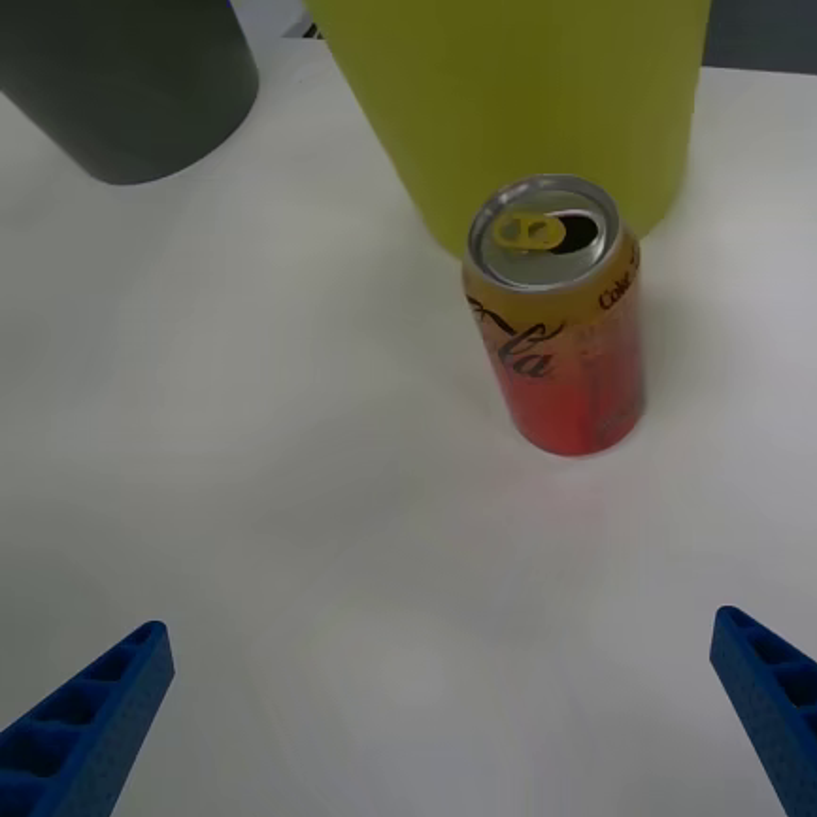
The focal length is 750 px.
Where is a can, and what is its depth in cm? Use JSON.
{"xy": [557, 319], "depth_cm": 24.8}
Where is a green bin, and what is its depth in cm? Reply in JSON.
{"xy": [508, 2], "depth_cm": 25.7}
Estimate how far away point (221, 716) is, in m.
0.31
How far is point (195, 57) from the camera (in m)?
0.49
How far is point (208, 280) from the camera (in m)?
0.47
